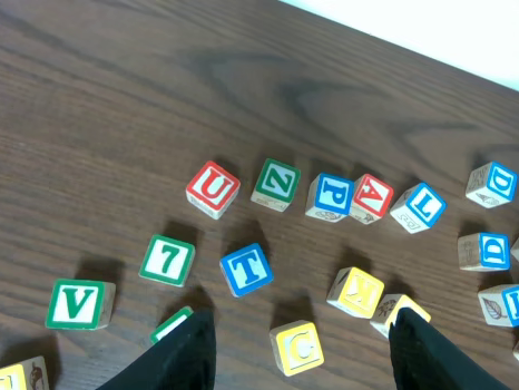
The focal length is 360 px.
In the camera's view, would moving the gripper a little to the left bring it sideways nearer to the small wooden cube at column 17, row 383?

Yes.

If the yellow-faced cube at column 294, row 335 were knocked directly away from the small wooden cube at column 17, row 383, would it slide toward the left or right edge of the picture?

Right.

